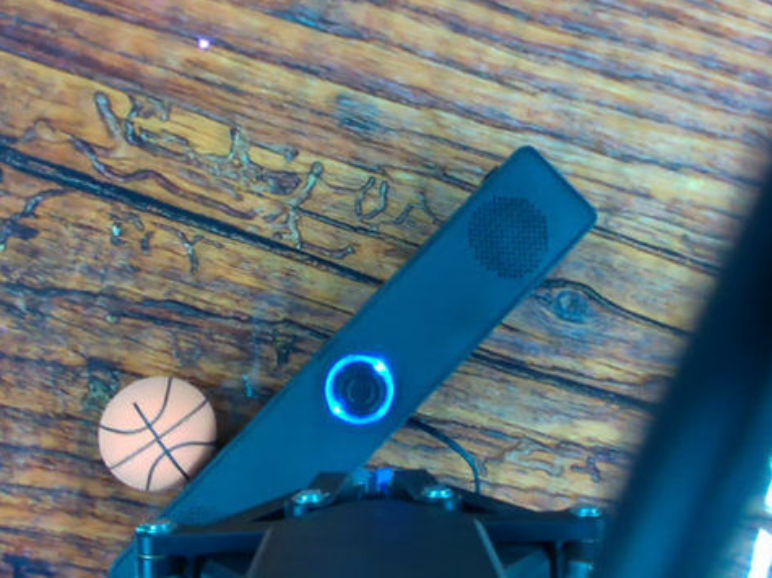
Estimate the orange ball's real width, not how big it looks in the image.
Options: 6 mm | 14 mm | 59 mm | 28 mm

59 mm

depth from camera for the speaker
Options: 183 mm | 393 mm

393 mm

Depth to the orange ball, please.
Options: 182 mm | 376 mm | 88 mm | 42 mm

376 mm

